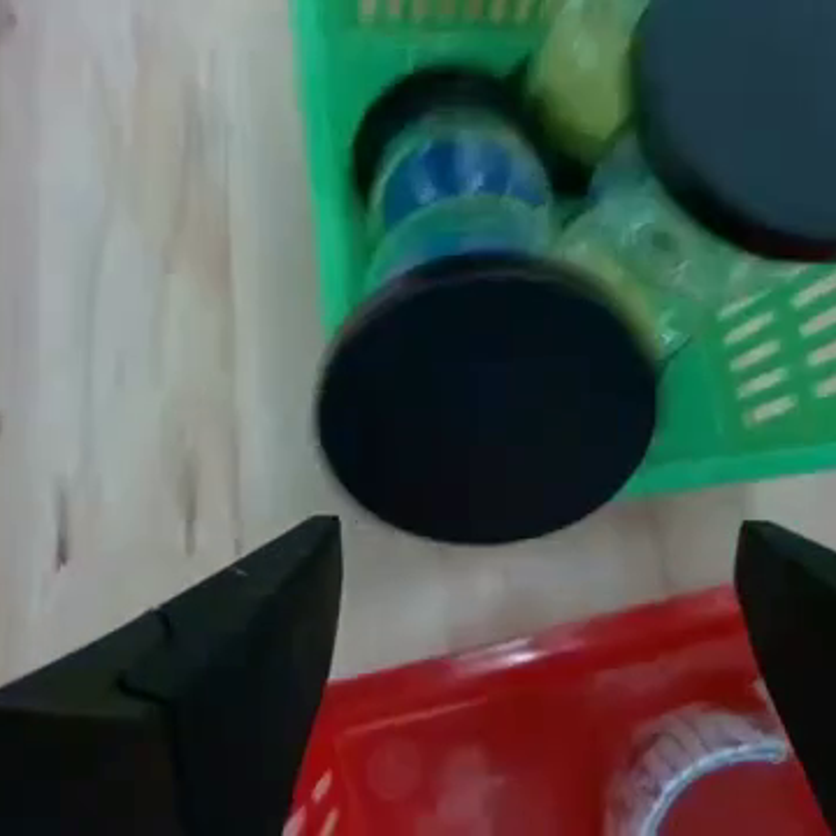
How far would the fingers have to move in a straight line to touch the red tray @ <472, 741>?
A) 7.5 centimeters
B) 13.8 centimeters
A
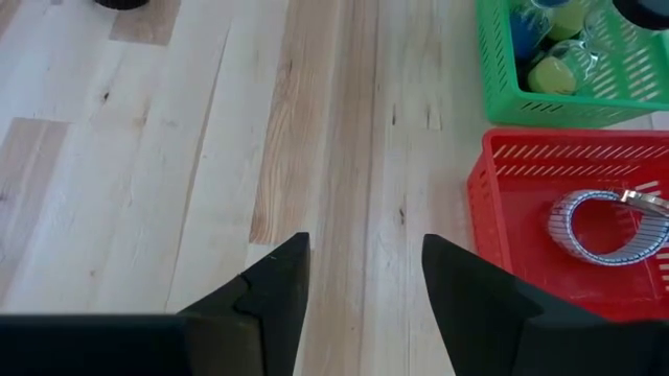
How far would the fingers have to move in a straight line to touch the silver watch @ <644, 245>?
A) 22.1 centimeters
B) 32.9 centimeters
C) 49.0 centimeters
A
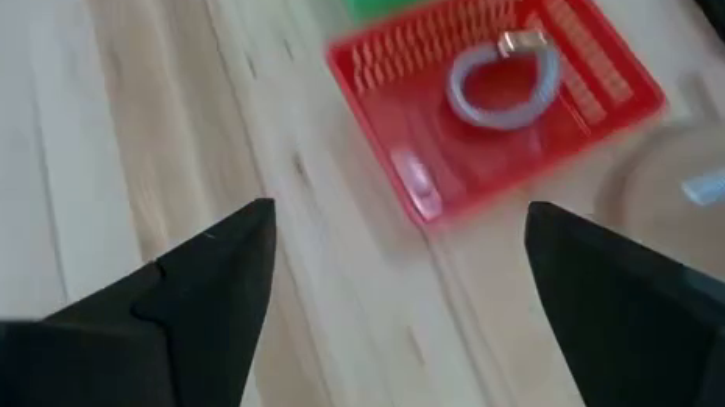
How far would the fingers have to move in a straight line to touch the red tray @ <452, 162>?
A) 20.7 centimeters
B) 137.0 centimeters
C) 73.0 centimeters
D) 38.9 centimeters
A
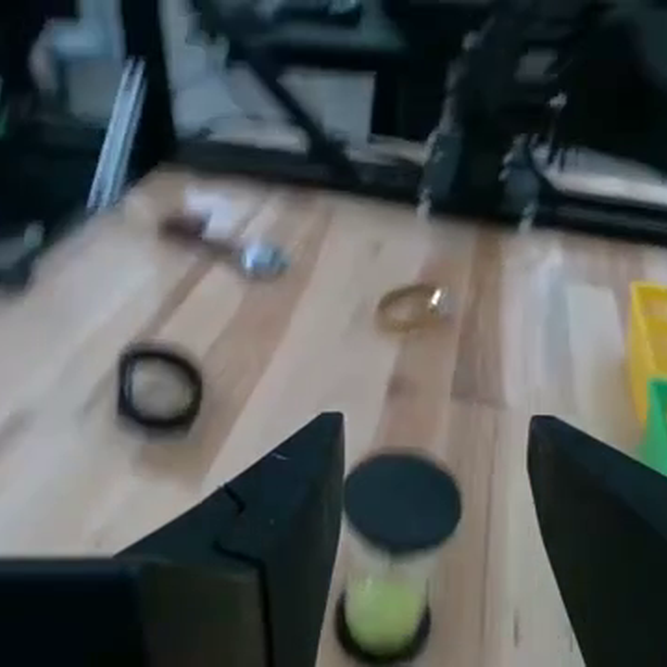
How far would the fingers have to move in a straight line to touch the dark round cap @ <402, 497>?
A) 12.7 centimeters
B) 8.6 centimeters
A
